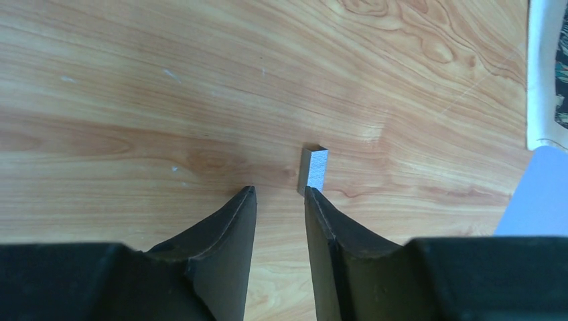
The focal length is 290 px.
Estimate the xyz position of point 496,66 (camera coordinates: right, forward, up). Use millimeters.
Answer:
(192, 253, 82)

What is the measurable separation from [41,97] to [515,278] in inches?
4.93

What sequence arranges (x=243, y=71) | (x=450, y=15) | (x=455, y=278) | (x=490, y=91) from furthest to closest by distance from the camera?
1. (x=490, y=91)
2. (x=450, y=15)
3. (x=243, y=71)
4. (x=455, y=278)

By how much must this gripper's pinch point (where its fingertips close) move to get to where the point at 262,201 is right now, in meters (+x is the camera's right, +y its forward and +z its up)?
(-0.005, 0.010, -0.006)

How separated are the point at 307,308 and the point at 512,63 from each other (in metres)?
0.290

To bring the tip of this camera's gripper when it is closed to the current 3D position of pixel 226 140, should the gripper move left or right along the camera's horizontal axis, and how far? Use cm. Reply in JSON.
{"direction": "left", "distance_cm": 2.0}

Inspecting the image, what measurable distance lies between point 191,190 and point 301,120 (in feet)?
0.219

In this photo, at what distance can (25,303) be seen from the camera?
0.098 feet

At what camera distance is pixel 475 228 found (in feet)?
1.213

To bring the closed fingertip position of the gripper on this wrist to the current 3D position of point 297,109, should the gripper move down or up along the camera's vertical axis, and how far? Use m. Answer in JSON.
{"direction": "up", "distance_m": 0.044}

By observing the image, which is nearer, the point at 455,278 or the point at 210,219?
the point at 455,278

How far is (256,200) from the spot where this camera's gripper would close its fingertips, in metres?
0.012

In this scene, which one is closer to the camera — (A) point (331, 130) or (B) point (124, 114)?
(B) point (124, 114)

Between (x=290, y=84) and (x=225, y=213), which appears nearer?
(x=225, y=213)

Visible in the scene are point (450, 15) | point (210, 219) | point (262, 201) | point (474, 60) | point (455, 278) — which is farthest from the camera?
point (474, 60)

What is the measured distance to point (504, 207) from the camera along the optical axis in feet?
1.346

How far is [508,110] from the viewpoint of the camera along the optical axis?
11.83 inches

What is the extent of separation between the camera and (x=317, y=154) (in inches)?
6.28

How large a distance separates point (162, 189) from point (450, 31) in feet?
0.697

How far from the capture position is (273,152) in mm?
152

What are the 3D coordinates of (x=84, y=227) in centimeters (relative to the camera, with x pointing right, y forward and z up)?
(-7.9, 11.3, -2.7)

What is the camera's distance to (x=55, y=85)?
3.69 inches

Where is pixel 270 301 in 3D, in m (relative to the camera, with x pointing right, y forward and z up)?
(-0.007, 0.193, -0.097)

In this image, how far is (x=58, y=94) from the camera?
9.5 cm

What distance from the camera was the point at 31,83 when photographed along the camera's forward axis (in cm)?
9.0

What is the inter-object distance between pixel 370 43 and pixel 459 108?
132 millimetres

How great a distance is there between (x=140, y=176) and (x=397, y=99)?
16.3 cm
